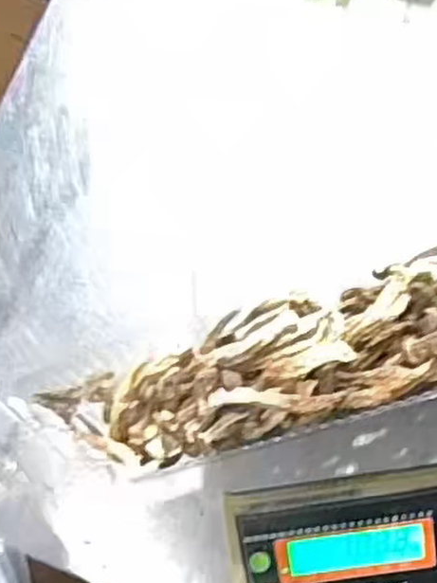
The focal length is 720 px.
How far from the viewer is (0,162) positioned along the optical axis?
22.70 inches

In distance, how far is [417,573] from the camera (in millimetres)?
423

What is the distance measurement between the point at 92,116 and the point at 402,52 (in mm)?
239

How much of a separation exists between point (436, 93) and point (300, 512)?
333 millimetres

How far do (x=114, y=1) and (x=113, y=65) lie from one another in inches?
1.99

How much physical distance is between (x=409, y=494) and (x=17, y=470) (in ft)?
0.90

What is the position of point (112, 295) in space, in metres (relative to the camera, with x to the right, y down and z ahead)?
(-0.076, 0.005, 0.546)

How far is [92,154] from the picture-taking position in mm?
573

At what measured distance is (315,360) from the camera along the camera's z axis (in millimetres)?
343

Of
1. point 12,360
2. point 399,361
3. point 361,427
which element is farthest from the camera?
point 12,360

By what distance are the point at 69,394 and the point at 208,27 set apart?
0.32 m

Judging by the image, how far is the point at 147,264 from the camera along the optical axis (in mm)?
550

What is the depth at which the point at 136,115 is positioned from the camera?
578mm

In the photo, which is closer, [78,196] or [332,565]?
[332,565]

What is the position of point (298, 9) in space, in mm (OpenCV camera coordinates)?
(63, -208, 581)

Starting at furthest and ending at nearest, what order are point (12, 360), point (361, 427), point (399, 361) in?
point (12, 360) → point (361, 427) → point (399, 361)

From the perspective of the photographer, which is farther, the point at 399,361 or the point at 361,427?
the point at 361,427

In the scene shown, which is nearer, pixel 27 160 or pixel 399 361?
pixel 399 361

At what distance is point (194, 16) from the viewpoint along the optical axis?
592 mm

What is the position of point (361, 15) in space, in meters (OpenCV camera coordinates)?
(0.111, -0.207, 0.581)

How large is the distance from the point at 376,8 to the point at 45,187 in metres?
0.29

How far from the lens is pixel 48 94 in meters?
0.59

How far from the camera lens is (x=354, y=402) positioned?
1.177 feet
